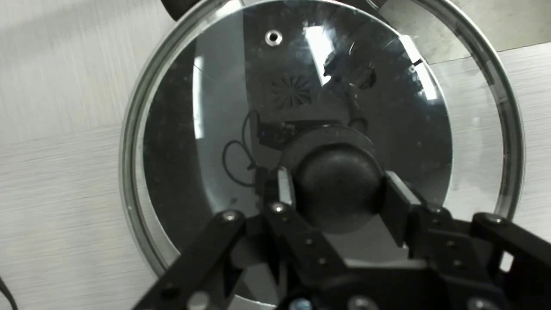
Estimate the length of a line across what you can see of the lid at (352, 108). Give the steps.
Real size ~ 26.5 cm
Endpoints: (121, 146), (509, 84)
Size in the image = sqrt((509 - 121)**2 + (146 - 84)**2) = 393 px
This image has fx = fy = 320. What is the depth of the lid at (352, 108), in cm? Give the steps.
Depth = focal length * real size / size in the image = 320 * 26.5 / 393 = 21.6 cm
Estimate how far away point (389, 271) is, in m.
0.096
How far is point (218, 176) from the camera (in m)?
0.223
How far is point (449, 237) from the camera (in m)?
0.101
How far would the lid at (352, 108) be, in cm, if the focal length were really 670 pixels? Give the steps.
Depth = focal length * real size / size in the image = 670 * 26.5 / 393 = 45.2 cm
